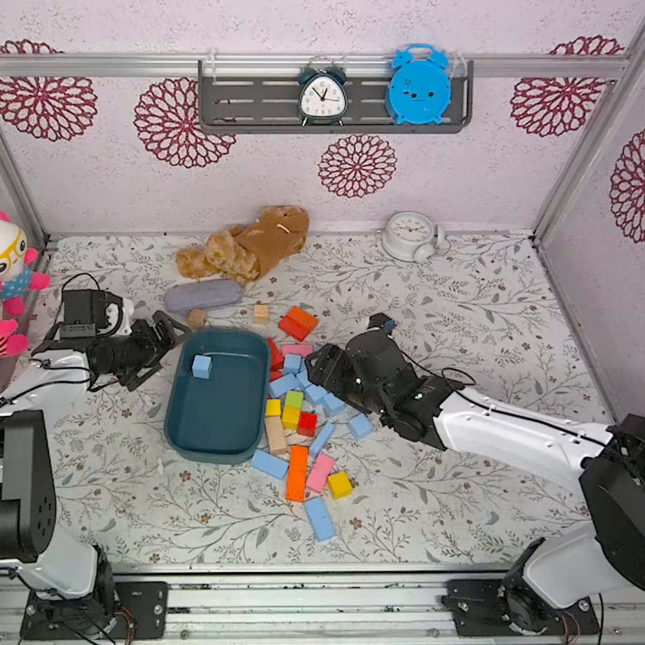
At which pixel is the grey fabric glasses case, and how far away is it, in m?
(182, 296), 1.086 m
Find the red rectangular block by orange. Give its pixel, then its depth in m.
(296, 323), 1.074 m
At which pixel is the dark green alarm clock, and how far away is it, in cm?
(322, 93), 91.7 cm
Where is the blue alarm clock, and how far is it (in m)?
(419, 89), 0.916 m
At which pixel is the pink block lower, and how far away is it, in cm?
(324, 465), 88.9 cm
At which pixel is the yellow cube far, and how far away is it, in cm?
(340, 487), 85.6 cm
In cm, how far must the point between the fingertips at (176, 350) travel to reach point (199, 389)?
10.6
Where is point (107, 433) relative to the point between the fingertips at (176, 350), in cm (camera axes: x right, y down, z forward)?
-12.3, 14.8, 0.9
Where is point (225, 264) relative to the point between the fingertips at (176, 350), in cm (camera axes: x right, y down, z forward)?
7.9, -15.4, 9.7
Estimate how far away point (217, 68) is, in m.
0.947
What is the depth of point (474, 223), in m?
1.270
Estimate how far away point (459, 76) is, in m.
0.947
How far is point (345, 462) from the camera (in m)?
0.896
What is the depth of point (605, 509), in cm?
45.3
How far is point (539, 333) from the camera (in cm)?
107.1
